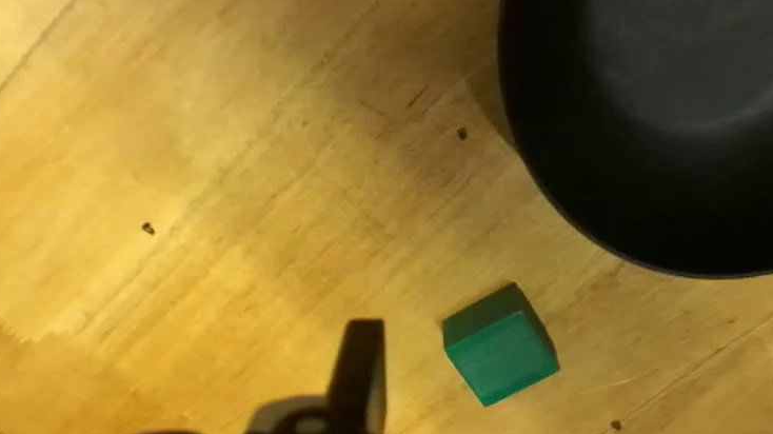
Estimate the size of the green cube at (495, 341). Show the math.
Physical size ≈ 4.7 cm
Opposite edges: (475, 302), (521, 389)
Size in the image = √((521 - 475)² + (389 - 302)²) = 98 px
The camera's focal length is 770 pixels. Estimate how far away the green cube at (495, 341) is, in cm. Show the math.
Depth = focal length · physical size / size in the image = 770 · 4.7 / 98 = 36.9 cm
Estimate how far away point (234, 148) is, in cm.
34.0
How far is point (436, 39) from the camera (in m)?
0.323
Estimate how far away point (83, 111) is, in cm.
33.1
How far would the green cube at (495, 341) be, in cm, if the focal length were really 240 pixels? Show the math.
Depth = focal length · physical size / size in the image = 240 · 4.7 / 98 = 11.5 cm
